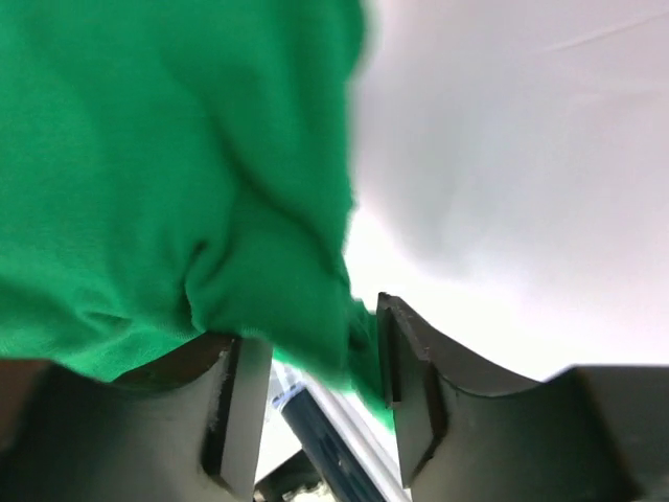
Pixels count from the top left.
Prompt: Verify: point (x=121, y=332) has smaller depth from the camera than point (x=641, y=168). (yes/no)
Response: No.

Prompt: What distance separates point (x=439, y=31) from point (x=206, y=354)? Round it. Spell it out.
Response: Four inches.

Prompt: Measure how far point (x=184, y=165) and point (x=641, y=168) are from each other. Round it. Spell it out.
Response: Five inches.

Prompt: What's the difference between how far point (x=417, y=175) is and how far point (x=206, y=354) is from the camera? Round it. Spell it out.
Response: Three inches.

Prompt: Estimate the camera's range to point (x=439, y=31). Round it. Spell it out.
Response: Five inches.

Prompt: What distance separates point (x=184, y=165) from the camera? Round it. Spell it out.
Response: Five inches.

